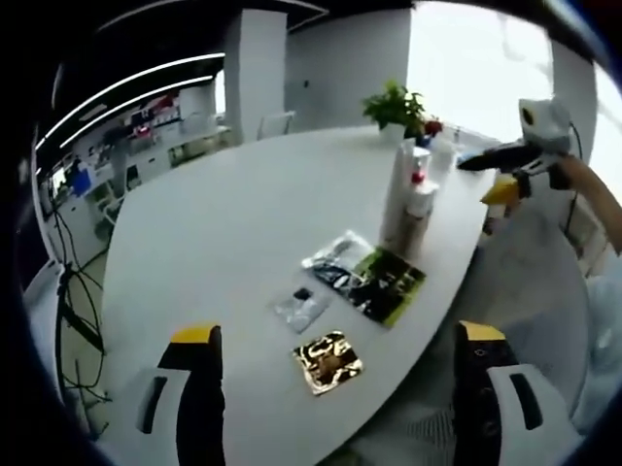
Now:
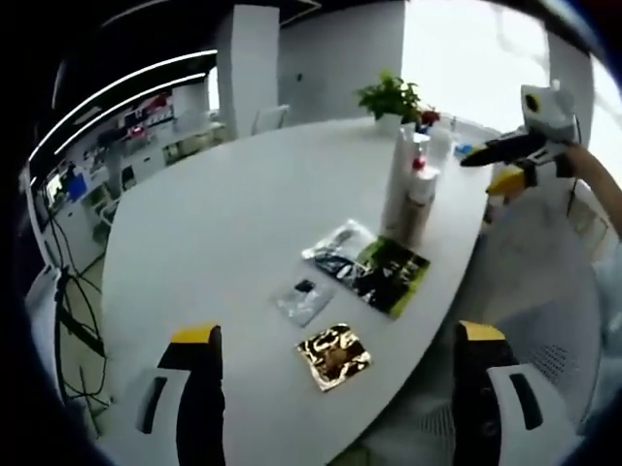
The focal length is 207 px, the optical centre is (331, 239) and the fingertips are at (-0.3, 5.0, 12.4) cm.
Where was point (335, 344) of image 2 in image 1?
[329, 351]
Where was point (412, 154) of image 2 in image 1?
[411, 169]
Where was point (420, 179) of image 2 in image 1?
[418, 193]
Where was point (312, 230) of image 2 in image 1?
[312, 239]
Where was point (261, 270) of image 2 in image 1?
[261, 277]
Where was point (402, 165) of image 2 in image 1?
[401, 179]
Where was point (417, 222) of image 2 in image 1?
[414, 235]
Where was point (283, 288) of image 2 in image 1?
[281, 295]
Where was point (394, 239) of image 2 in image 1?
[391, 251]
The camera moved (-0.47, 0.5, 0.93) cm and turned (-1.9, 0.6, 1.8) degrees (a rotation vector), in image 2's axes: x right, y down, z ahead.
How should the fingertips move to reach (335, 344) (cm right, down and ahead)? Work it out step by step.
Match in image 1: (329, 351)
Lens distortion: small
Corrected for the turn = (329, 351) rotated by (1.9, -0.6, -1.8) degrees = (330, 342)
Parallax in x = 330 − 335 = -5 px, too small to triangulate
Depth by eye ≈ 20.2 cm
Right of the camera ≈ 0.5 cm
Down from the camera ≈ 11.3 cm
From the fingertips = (right, down, depth) − fingertips = (0.5, 11.3, 20.2) − (-0.3, 5.0, 12.4) = (0.8, 6.3, 7.8) cm
Would the fingertips close on that exact spot? no
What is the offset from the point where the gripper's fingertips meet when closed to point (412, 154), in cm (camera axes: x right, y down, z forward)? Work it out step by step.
Match in image 1: (411, 169)
Lens distortion: too large to triangulate
Depth by eye ≈ 25.6 cm
Right of the camera ≈ 11.3 cm
Down from the camera ≈ -11.8 cm
From the fingertips = (right, down, depth) − fingertips = (11.3, -11.8, 25.6) − (-0.3, 5.0, 12.4) = (11.6, -16.8, 13.2) cm
Would the fingertips close on that exact spot? no
